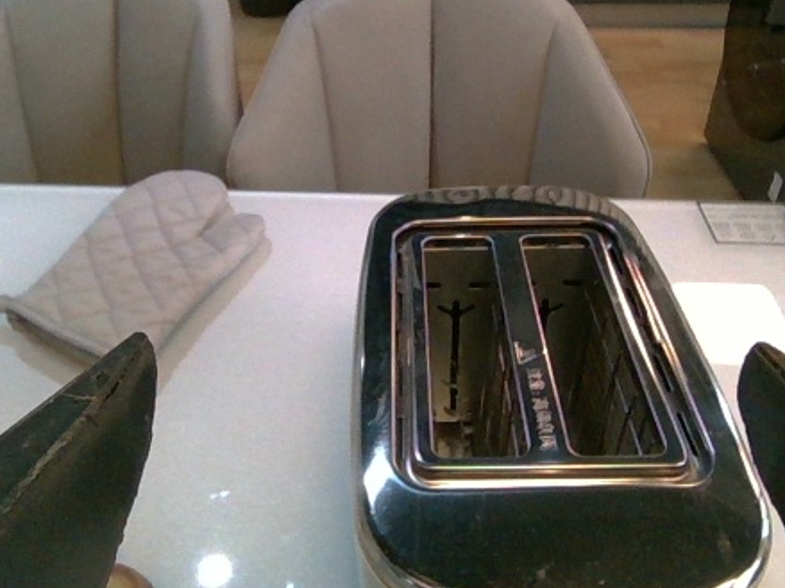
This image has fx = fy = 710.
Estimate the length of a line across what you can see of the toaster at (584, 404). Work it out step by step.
Physical span ≈ 15.1 cm
Opposite edges: (354, 404), (725, 404)
Span in the image = 725 - 354 = 371 px
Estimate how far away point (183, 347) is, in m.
0.589
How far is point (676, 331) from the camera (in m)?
0.327
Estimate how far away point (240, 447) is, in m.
0.506
